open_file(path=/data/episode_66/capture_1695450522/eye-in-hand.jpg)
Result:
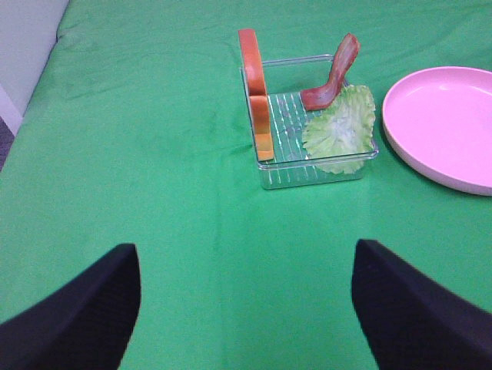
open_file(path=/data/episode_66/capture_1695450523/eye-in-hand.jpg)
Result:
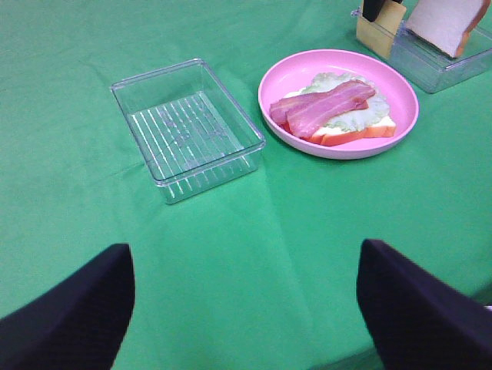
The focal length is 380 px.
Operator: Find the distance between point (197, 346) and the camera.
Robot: From the lens, point (197, 346) is about 33.6 centimetres away.
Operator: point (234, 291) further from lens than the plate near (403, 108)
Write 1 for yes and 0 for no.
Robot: 0
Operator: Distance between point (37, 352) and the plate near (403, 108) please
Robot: The distance from point (37, 352) to the plate near (403, 108) is 52.8 centimetres.
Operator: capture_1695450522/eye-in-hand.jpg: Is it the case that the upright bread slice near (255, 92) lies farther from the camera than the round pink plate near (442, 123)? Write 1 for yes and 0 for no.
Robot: 0
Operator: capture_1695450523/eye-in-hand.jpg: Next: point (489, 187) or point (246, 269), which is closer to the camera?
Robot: In the comparison between point (489, 187) and point (246, 269), the closer to the camera is point (246, 269).
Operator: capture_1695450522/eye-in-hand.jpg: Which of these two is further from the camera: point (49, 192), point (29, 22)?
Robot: Between point (49, 192) and point (29, 22), the object deeper in the scene is point (29, 22).
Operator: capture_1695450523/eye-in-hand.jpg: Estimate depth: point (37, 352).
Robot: The depth of point (37, 352) is 6.7 centimetres.
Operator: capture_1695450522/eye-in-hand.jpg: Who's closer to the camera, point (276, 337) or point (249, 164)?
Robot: In the comparison between point (276, 337) and point (249, 164), the closer to the camera is point (276, 337).
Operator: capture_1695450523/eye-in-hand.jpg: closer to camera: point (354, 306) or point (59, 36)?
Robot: Measured from the camera, the closer of point (354, 306) and point (59, 36) is point (354, 306).
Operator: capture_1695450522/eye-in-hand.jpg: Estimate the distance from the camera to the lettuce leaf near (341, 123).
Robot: Seen from the camera, the lettuce leaf near (341, 123) lies at a depth of 47.8 centimetres.
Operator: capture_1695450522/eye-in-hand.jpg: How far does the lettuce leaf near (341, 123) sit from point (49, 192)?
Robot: The 3D distance between point (49, 192) and the lettuce leaf near (341, 123) comes to 36.5 centimetres.
